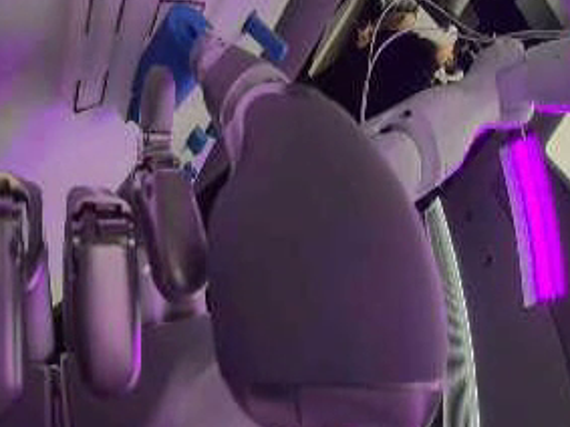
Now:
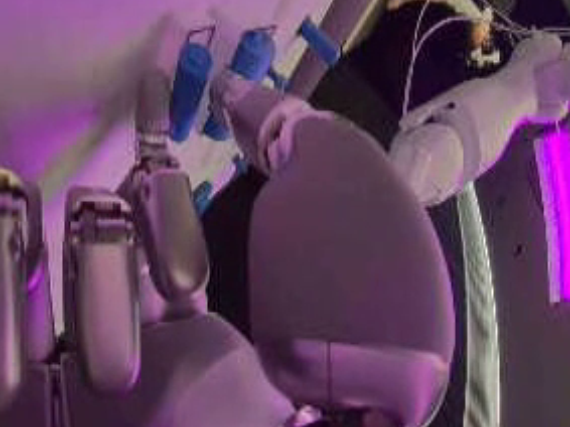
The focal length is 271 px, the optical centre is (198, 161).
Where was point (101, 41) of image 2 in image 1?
out of view
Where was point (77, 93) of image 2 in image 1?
out of view
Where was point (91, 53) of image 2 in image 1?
out of view
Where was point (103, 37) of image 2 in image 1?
out of view
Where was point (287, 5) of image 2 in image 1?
out of view
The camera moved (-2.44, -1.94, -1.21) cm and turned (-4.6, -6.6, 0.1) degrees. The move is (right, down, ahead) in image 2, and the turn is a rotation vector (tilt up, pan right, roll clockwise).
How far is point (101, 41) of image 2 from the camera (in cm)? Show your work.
In image 1: out of view, so can't triangulate
Depth ≈ 9.4 cm
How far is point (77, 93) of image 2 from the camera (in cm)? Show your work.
In image 1: out of view, so can't triangulate
Depth ≈ 10.0 cm
